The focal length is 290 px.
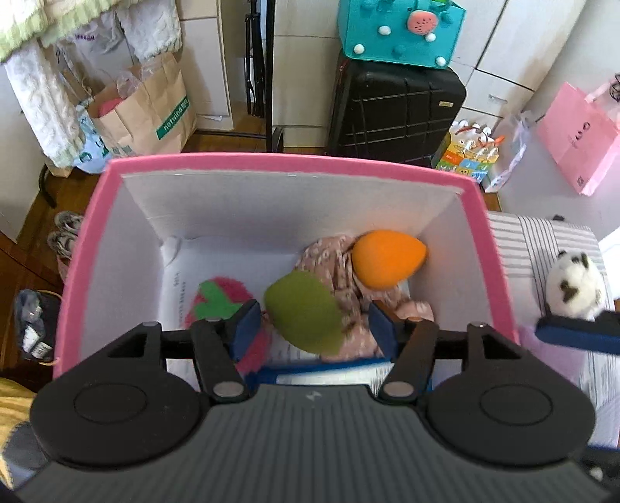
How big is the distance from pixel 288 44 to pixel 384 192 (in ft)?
2.631

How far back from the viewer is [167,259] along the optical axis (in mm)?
208

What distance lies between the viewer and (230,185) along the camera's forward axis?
151 millimetres

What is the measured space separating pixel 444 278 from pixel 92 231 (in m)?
0.205

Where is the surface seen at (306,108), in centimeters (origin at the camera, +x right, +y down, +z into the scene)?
(-2.0, -46.9, 96.7)

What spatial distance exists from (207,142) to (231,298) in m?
1.134

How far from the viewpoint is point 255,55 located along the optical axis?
0.941m

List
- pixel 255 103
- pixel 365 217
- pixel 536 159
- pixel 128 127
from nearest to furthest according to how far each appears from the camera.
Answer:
pixel 365 217
pixel 128 127
pixel 536 159
pixel 255 103

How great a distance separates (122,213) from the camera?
0.139 metres

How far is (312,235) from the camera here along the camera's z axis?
0.200 meters

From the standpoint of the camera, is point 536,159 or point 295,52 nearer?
point 295,52

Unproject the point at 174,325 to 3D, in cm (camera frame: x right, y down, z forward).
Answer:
(-10.2, 6.4, 19.2)

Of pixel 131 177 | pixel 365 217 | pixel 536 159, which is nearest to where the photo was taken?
pixel 131 177

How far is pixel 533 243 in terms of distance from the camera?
0.275 metres

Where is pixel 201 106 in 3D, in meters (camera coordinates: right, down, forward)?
(-0.452, -0.542, 1.035)

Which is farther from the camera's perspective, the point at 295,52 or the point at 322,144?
the point at 322,144

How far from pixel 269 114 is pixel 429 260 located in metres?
0.698

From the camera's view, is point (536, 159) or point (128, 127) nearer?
point (128, 127)

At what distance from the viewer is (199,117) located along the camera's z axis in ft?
3.528

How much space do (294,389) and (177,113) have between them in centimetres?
94.8

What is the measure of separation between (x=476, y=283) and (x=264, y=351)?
0.137 meters

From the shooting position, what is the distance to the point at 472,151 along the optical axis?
3.241ft

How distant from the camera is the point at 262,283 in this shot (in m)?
0.213
